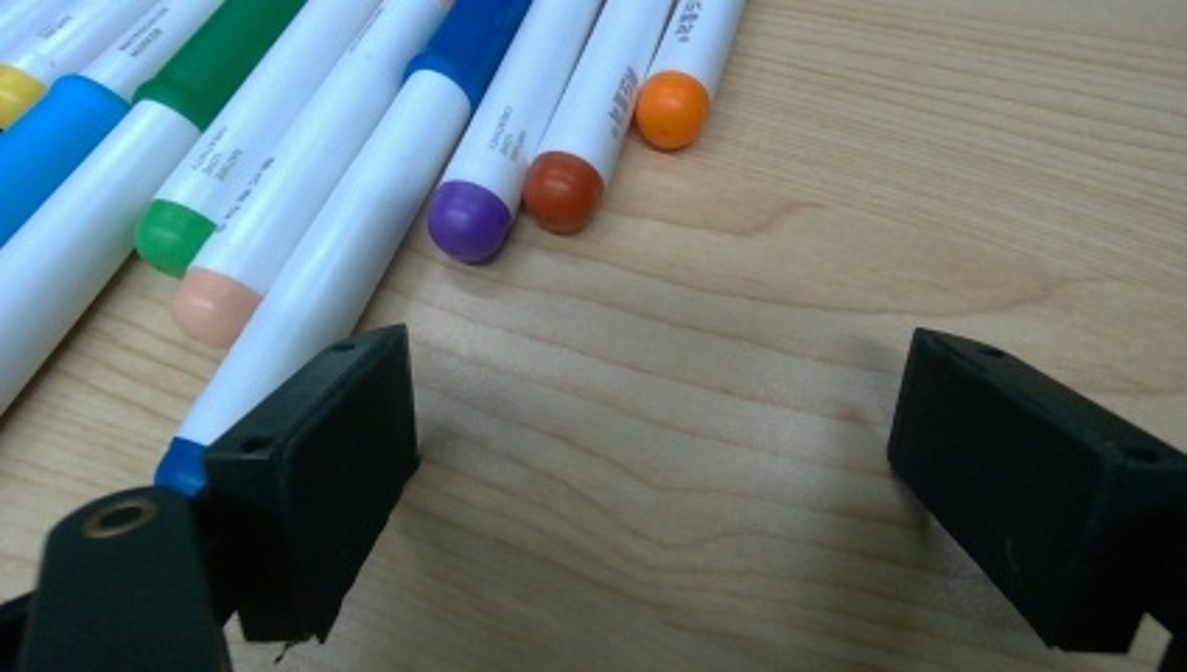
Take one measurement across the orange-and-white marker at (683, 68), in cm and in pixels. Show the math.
Real span: about 1.4 cm
Edge pixels: (655, 59), (718, 80)
Apparent span = sqrt((718 - 655)^2 + (80 - 59)^2) = 66 px
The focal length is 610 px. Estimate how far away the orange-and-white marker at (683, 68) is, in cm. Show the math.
Depth = focal length * real span / apparent span = 610 * 1.4 / 66 = 12.9 cm
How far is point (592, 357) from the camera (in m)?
0.110
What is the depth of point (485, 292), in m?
0.116
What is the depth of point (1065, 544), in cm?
6.2
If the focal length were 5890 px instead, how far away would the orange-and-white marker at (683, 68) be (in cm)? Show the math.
Depth = focal length * real span / apparent span = 5890 * 1.4 / 66 = 124.9 cm
